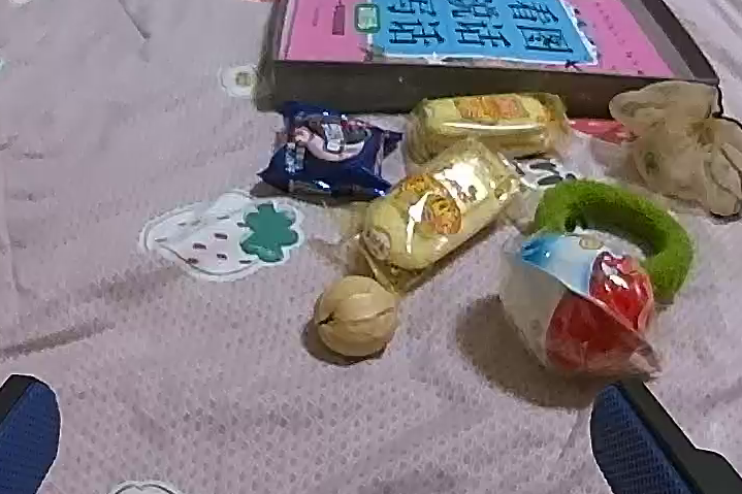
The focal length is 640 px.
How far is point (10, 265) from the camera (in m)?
0.279
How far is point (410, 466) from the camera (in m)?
0.210
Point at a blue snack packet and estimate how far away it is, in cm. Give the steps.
Pixel: (331, 154)
Edge pixels: (279, 142), (380, 173)
Span in pixels = sqrt((380 - 279)^2 + (173 - 142)^2) = 106 px
Physical span: about 5.4 cm
Depth = focal length * physical span / span in pixels = 640 * 5.4 / 106 = 32.6 cm
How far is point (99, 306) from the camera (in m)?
0.264
